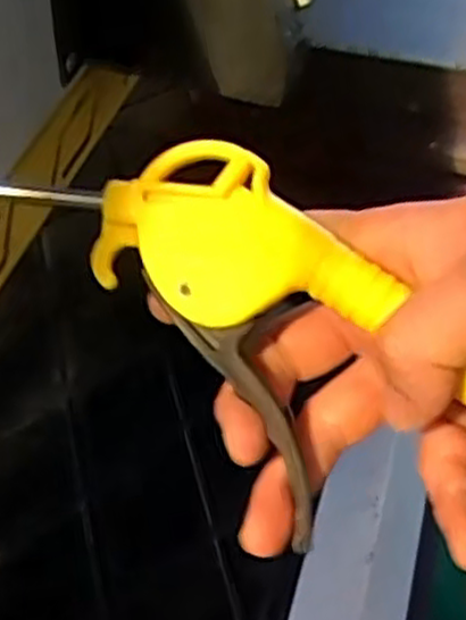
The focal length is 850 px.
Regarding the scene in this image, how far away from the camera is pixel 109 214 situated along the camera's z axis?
26.8cm

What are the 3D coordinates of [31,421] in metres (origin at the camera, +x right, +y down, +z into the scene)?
(-0.160, 0.090, 0.673)

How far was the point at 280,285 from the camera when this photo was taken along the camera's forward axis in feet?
0.86

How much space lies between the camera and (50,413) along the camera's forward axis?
0.68 meters

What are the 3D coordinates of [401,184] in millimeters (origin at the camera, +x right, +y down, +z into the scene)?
(178, -130, 910)

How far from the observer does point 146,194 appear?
26.4cm

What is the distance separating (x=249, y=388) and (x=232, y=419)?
0.037 feet

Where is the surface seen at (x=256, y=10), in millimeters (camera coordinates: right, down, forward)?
(12, -149, 452)

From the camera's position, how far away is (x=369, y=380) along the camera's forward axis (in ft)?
0.93

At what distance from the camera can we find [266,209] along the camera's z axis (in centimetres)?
26.5

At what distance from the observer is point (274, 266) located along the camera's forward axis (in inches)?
10.34

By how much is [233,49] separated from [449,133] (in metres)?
0.49

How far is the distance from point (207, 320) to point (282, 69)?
26.6 cm

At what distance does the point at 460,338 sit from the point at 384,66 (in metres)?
0.62

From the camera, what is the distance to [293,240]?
26.4cm

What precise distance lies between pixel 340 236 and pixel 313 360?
0.144 ft

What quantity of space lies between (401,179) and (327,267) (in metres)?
0.67

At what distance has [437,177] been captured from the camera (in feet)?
3.03
